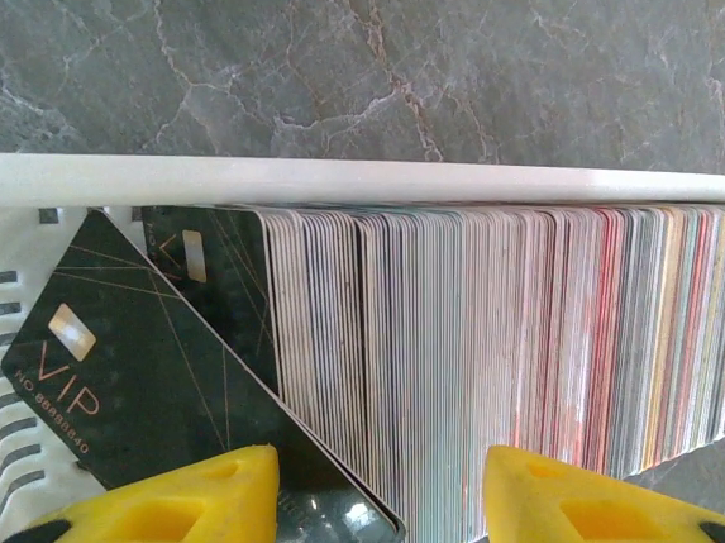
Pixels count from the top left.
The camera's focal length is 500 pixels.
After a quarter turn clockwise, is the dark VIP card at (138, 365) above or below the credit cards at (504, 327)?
above
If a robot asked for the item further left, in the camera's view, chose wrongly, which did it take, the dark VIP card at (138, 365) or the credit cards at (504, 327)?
the credit cards
